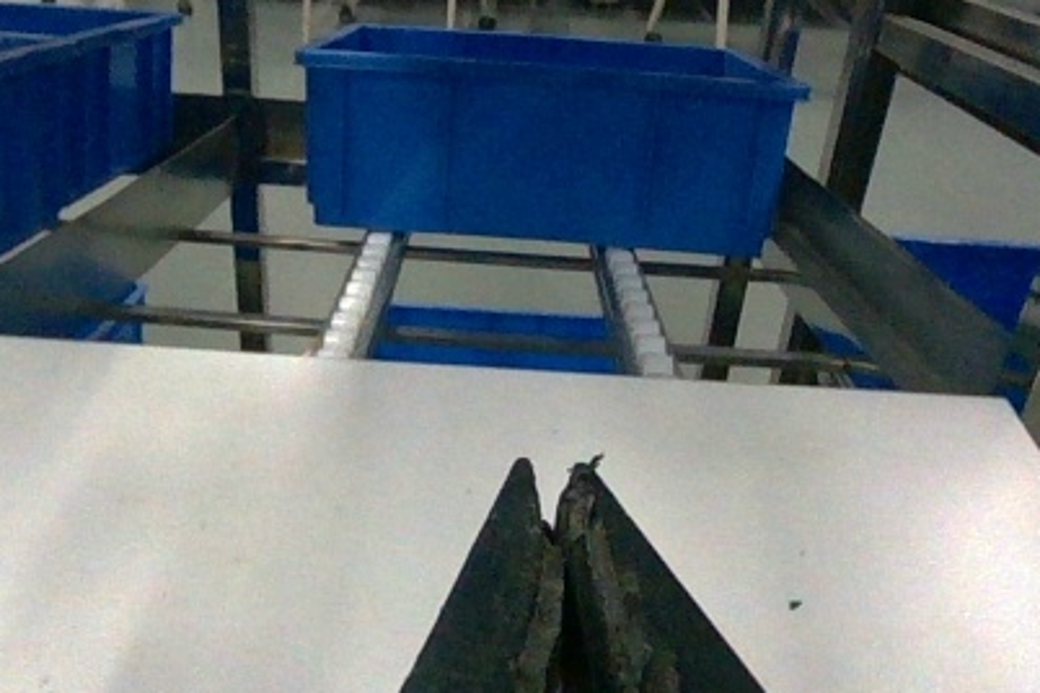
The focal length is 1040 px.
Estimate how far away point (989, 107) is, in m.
0.887
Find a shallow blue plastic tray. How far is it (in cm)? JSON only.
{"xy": [464, 133], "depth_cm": 97.8}
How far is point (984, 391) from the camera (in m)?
0.688
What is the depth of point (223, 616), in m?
0.428
